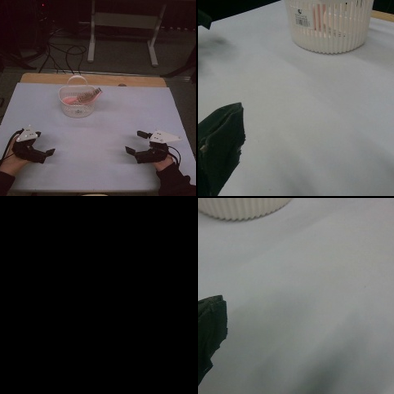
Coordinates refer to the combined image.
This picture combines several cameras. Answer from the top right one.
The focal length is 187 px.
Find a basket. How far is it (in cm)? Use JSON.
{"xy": [331, 22], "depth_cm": 28.4}
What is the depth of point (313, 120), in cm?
21.5
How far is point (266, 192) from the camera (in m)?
0.160
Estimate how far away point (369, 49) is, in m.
0.323
